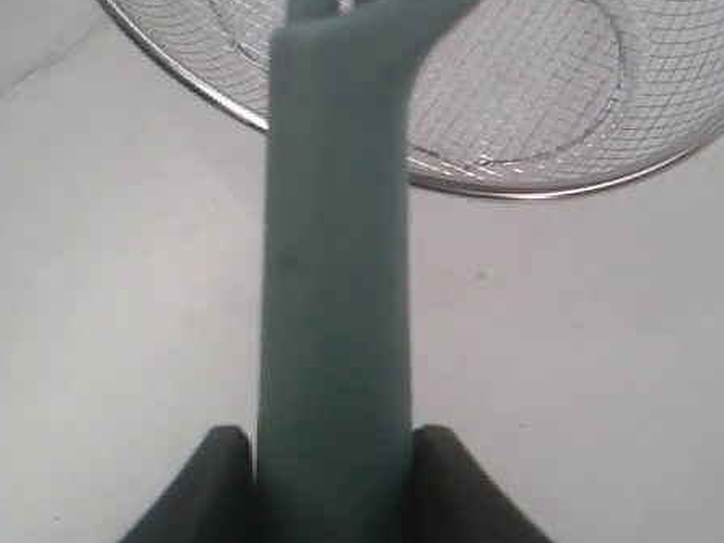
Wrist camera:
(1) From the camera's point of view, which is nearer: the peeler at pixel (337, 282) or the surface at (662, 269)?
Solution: The peeler at pixel (337, 282).
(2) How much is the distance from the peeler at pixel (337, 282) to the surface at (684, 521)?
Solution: 227 mm.
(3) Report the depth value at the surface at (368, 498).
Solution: 106 mm.
